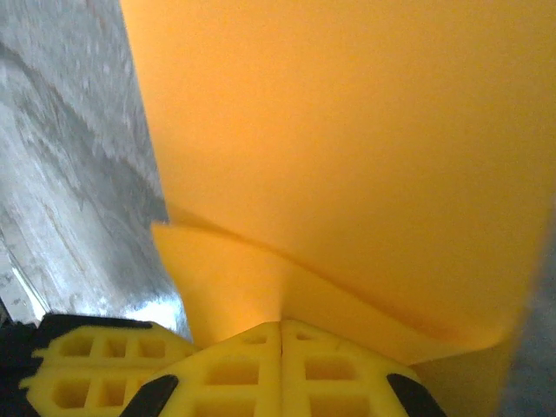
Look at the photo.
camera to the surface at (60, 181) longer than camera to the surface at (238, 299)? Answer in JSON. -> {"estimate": true}
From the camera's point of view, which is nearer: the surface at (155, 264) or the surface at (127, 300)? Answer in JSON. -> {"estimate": "surface at (155, 264)"}
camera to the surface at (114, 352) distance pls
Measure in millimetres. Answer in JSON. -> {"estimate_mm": 126}
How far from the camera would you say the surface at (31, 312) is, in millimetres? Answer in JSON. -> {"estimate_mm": 576}
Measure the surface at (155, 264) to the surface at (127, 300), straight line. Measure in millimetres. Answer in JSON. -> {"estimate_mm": 63}
